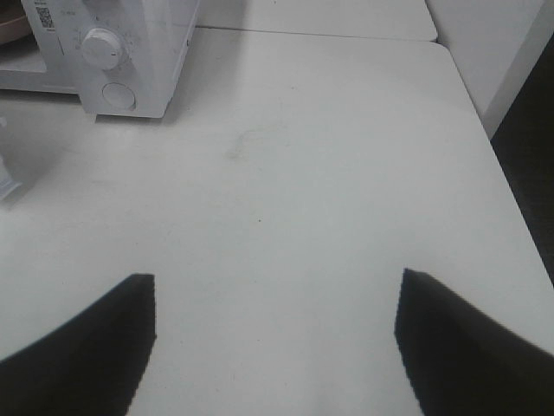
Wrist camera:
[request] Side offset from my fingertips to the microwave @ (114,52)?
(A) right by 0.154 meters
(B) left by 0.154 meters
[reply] B
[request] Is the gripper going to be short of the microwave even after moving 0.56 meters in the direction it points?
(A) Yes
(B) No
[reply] B
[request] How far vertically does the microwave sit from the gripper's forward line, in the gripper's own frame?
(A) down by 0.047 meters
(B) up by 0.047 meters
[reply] B
